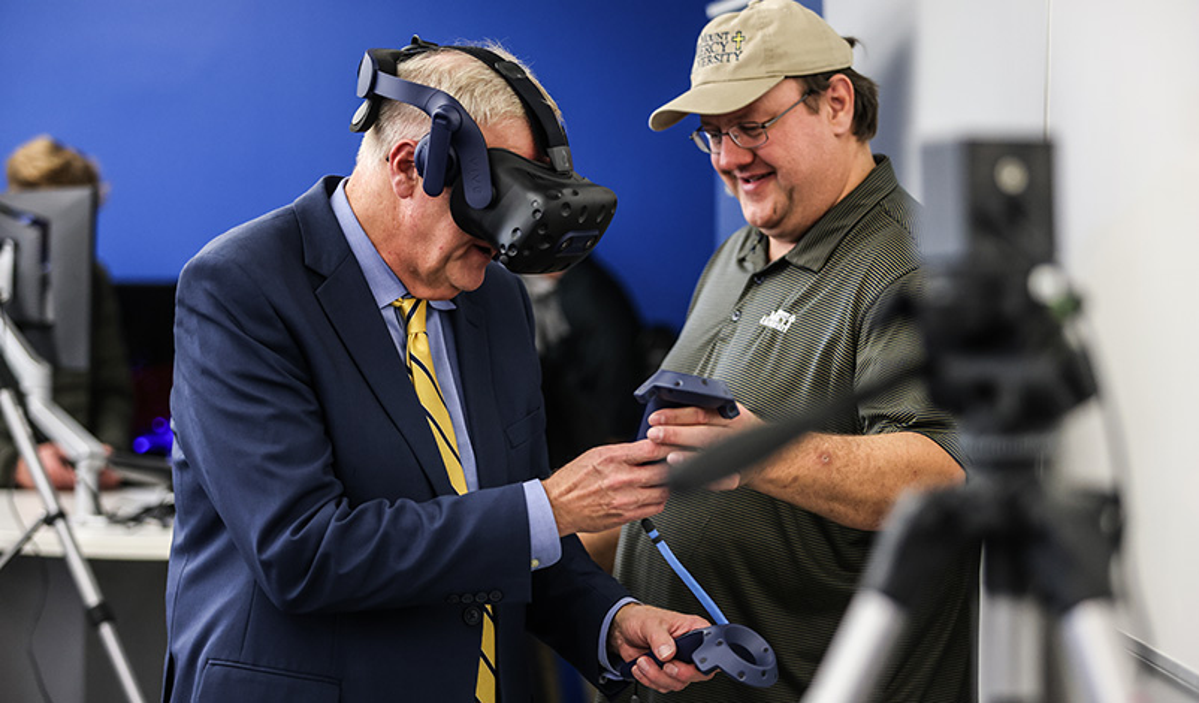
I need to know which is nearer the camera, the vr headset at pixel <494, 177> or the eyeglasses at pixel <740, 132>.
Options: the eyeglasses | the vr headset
the vr headset

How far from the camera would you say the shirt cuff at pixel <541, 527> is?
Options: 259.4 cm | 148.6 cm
148.6 cm

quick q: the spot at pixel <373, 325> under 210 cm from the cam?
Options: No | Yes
Yes

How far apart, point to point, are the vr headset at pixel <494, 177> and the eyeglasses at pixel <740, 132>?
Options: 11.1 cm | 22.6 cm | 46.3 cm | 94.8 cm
46.3 cm

